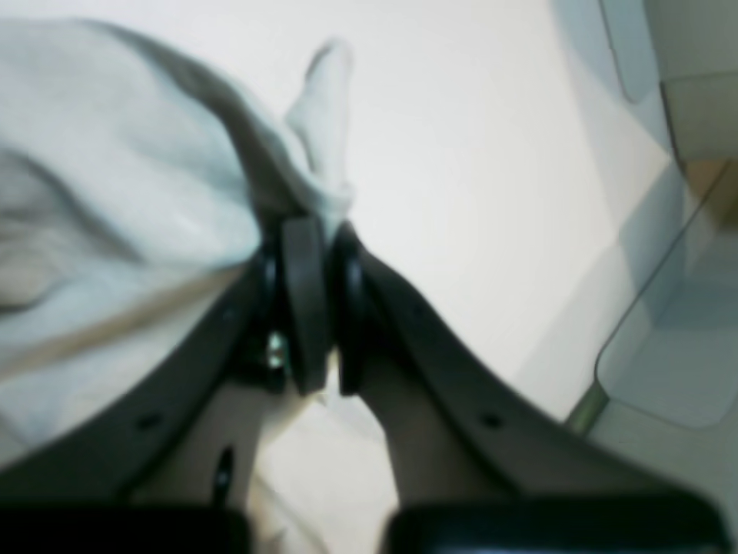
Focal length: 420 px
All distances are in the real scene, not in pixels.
the spot at [280, 95]–the spot at [581, 375] distance: 438 millimetres
depth reading for the spot at [381, 181]: 294 millimetres
the spot at [280, 95] depth estimate: 243 millimetres
the spot at [433, 86] range from camera: 304 millimetres
deeper of the spot at [699, 408] and the spot at [505, 271]: the spot at [699, 408]
